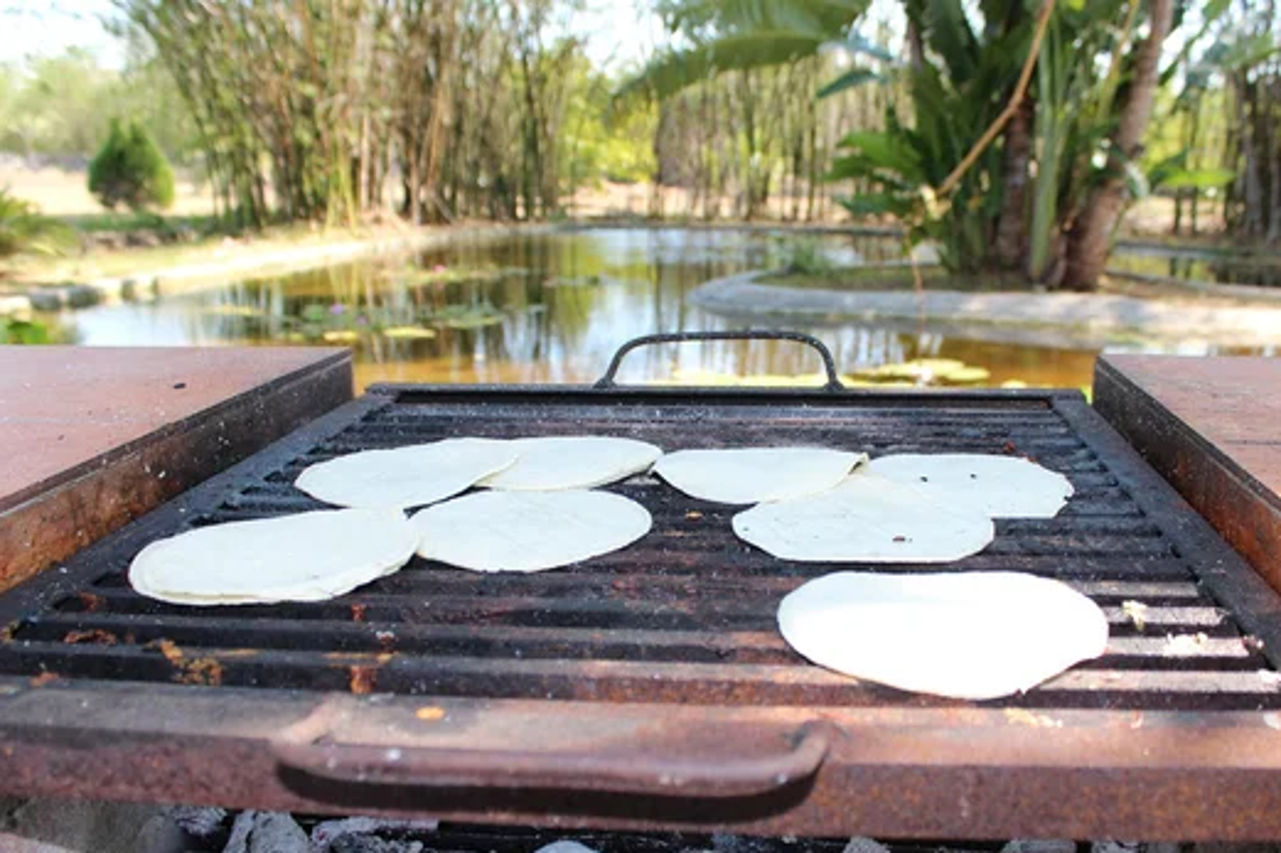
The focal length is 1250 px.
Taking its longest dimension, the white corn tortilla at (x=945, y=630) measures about 133 millimeters.
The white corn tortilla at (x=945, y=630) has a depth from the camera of 504 millimeters.
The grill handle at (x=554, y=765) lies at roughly 412 millimeters from the camera.
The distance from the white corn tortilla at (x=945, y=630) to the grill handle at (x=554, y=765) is 174 millimeters.
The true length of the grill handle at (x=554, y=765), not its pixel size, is 177 millimeters.
